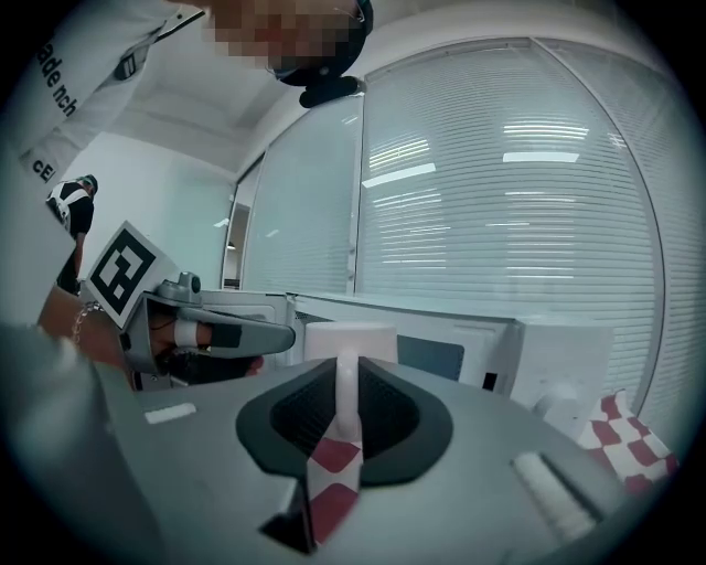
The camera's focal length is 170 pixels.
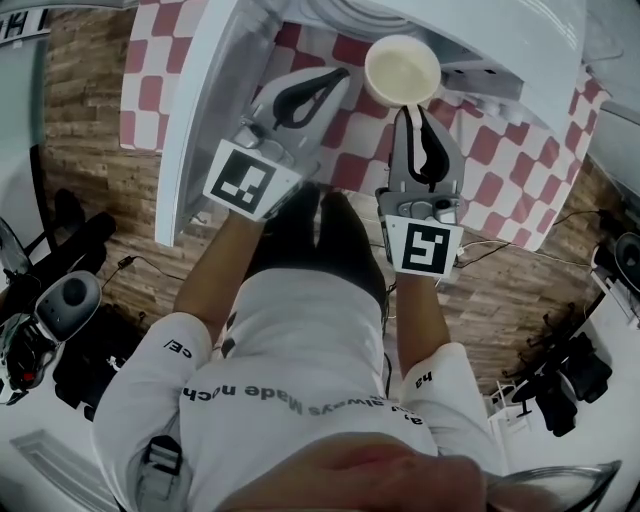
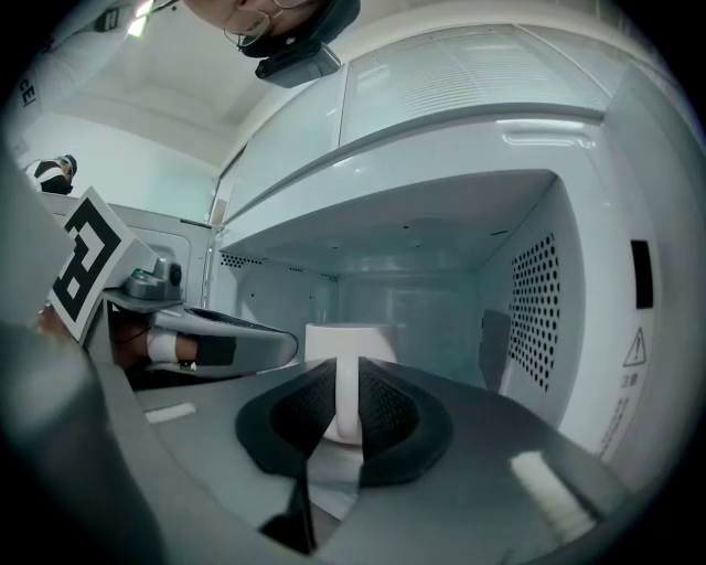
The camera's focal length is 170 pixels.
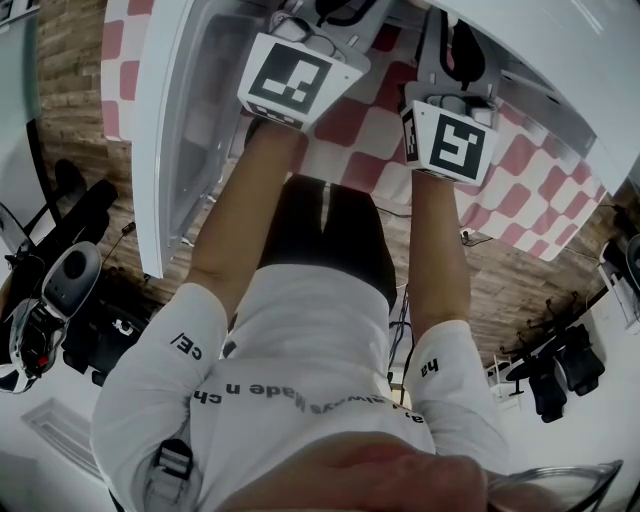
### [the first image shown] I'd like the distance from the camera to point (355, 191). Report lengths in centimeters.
66.4 cm

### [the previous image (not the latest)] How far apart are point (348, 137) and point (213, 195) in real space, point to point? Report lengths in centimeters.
246.4 cm

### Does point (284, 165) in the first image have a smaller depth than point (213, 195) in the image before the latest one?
Yes

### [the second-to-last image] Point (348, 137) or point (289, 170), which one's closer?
Point (348, 137)

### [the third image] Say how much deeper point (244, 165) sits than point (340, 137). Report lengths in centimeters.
65.6 cm

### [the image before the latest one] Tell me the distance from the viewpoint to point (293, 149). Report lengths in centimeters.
72.5 cm

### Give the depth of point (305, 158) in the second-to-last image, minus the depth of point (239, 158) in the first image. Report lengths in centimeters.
-136.0 cm

